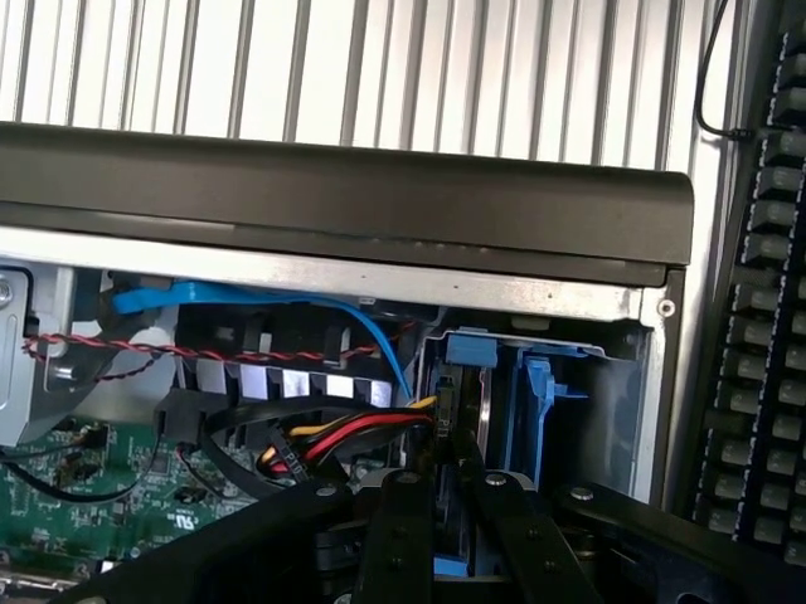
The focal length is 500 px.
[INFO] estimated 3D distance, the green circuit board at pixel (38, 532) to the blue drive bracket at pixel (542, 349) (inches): 14
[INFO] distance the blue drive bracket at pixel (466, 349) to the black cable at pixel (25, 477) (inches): 12
